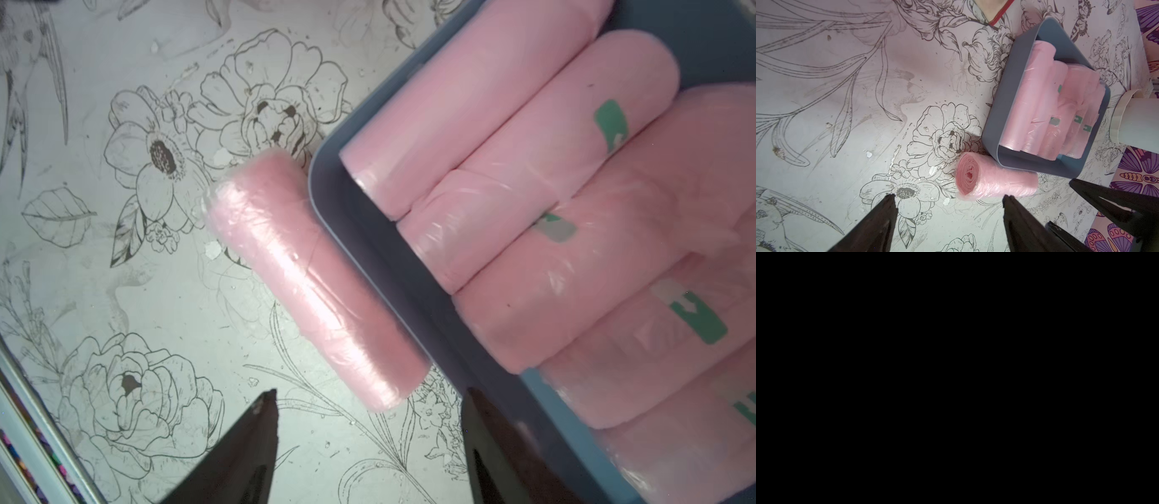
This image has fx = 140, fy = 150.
Query: How far away from the fingertips is the storage box at (1000, 122) in millimeters?
Result: approximately 119 mm
